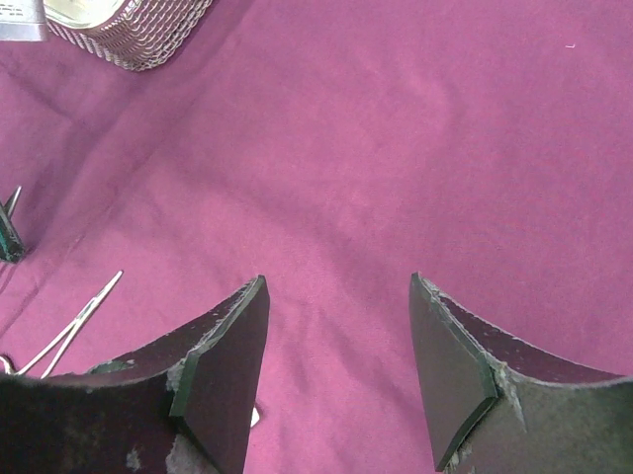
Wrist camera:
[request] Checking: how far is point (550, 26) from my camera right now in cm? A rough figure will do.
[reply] 28 cm
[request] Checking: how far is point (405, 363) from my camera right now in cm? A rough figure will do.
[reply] 25 cm
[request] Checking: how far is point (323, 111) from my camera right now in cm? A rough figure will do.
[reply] 30 cm
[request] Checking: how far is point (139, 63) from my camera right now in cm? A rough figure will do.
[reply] 32 cm
